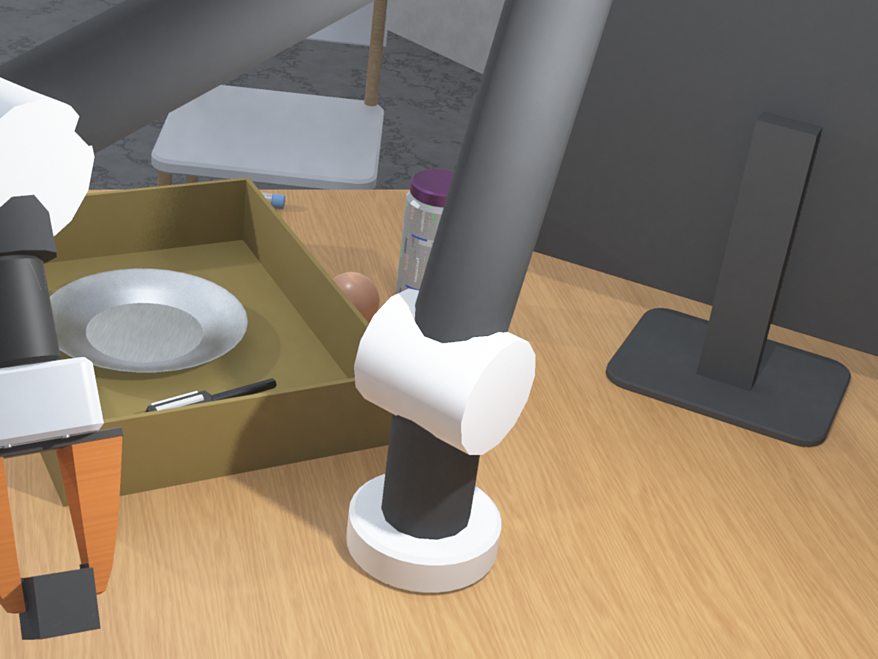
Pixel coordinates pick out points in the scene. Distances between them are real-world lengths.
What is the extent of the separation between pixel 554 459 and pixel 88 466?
0.558m

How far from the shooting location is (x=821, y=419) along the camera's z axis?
141.9 cm

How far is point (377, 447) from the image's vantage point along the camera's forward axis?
1314mm

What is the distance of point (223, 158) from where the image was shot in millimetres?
2892

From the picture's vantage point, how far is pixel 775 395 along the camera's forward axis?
1448 millimetres

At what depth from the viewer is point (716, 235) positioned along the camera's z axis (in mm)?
1422

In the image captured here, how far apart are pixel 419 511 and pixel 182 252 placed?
0.552 metres

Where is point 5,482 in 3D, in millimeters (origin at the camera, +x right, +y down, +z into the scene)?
(-244, 86, 837)

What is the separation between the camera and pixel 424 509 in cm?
113.9

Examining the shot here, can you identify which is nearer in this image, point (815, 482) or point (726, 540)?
point (726, 540)

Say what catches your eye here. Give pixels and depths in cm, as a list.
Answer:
- cube (60, 605): 83.6 cm

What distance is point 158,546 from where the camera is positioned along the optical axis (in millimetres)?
1164

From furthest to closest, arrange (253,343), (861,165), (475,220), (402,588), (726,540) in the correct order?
(253,343)
(861,165)
(726,540)
(402,588)
(475,220)

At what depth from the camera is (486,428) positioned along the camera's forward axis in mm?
1097

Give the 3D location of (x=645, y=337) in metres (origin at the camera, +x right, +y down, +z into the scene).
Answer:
(0.211, 0.009, 1.516)

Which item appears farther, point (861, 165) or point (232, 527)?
point (861, 165)

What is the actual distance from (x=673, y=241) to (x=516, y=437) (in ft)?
0.849

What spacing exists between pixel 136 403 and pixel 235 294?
0.724 feet
